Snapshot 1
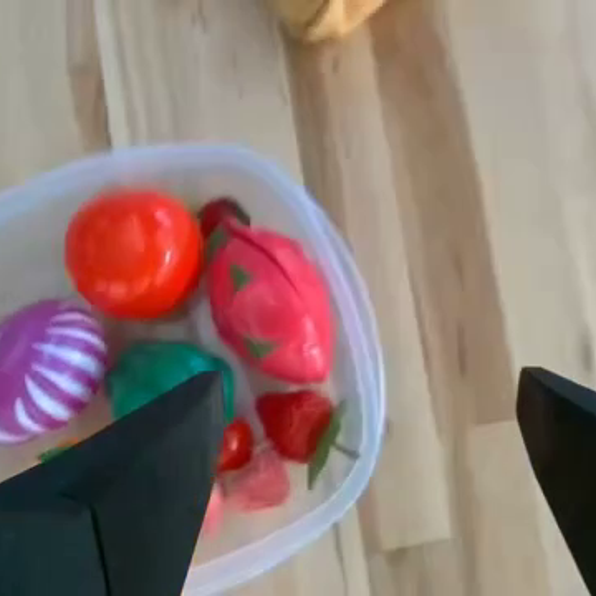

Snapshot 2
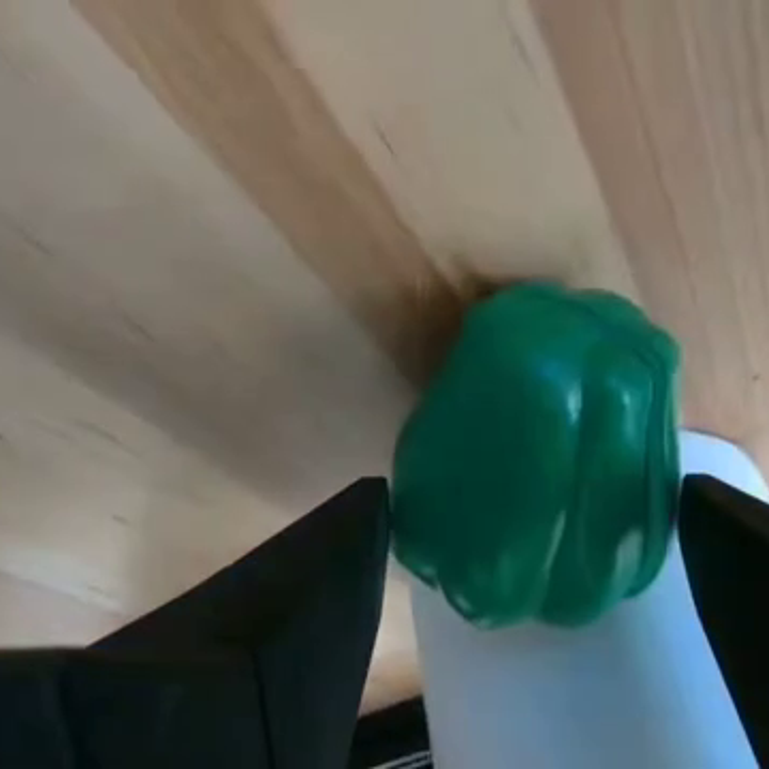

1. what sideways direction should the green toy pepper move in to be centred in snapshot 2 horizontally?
left
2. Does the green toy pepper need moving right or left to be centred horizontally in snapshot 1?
right
